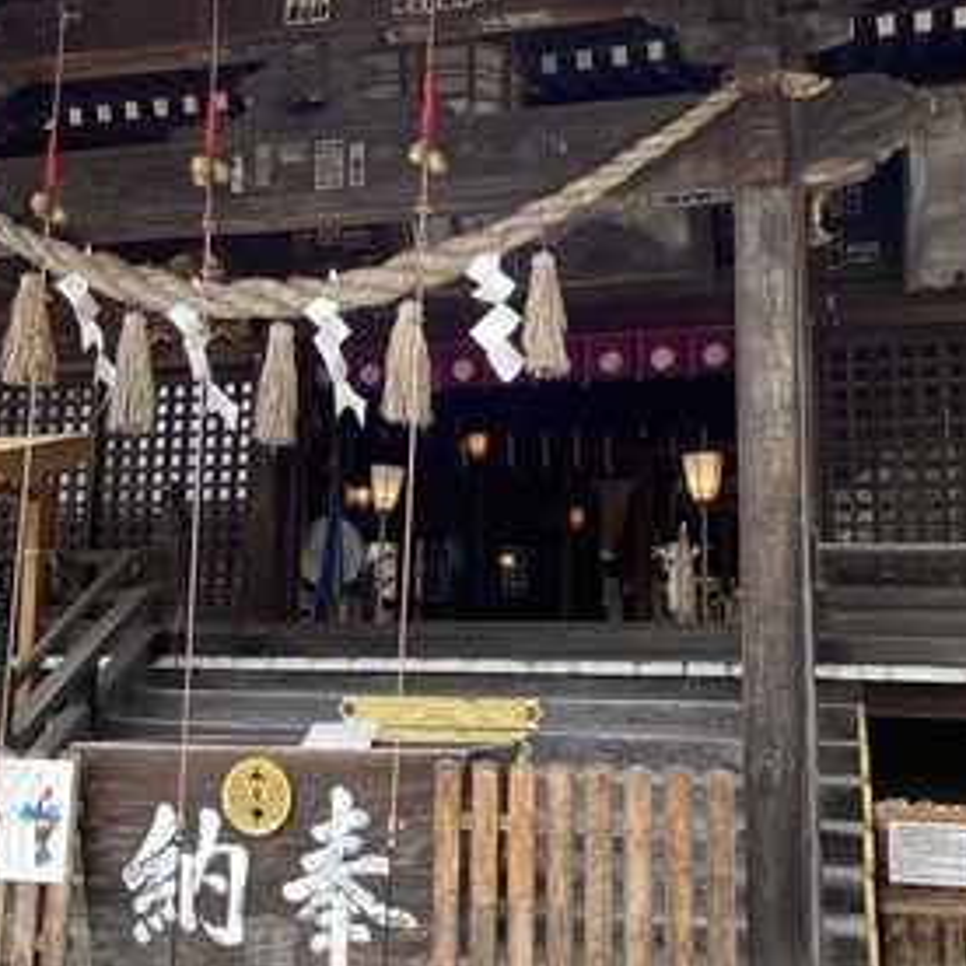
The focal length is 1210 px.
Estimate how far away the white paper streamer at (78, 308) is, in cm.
549.4
